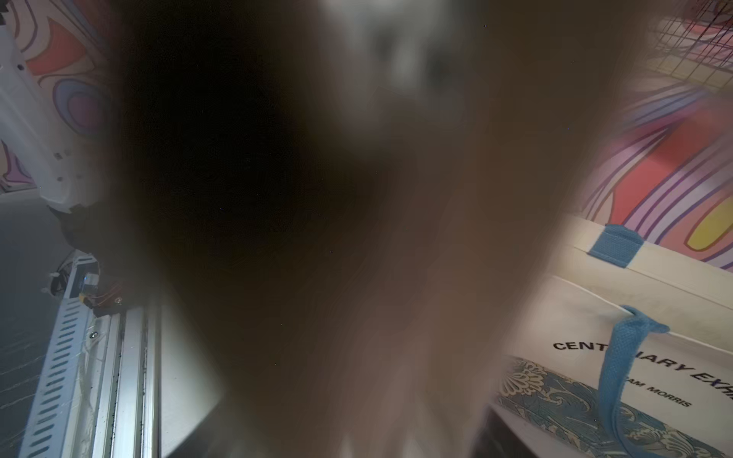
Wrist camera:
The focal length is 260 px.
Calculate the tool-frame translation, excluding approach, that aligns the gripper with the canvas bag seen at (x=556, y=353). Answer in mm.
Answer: right: 231 and down: 165
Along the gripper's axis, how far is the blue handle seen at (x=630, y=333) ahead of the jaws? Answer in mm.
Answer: 91
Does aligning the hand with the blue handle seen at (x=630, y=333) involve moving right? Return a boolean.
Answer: True
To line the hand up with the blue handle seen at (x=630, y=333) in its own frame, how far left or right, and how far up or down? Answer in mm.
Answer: right: 224 and down: 76
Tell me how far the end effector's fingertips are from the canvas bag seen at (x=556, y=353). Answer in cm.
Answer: 31.8
